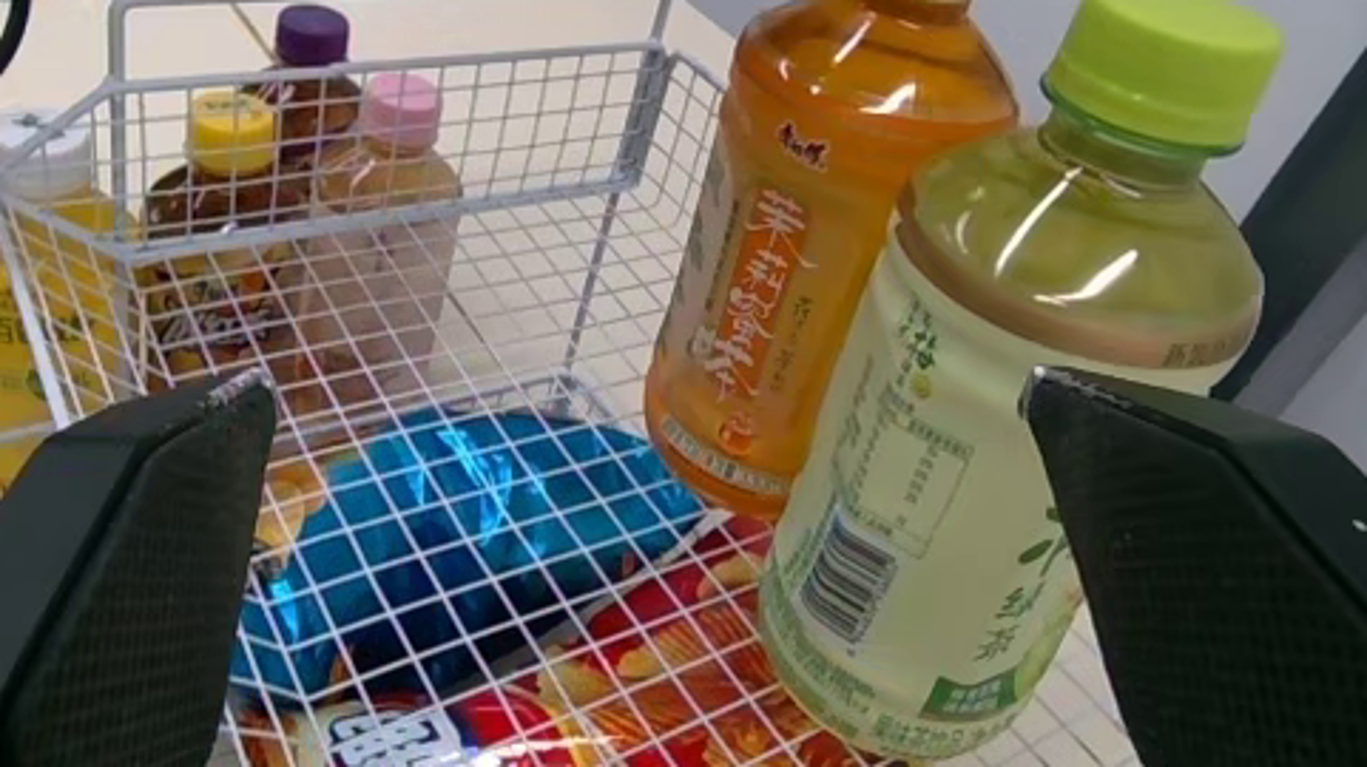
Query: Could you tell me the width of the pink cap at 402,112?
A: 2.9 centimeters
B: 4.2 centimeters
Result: A
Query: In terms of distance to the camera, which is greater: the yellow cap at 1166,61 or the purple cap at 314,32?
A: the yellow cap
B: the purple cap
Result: B
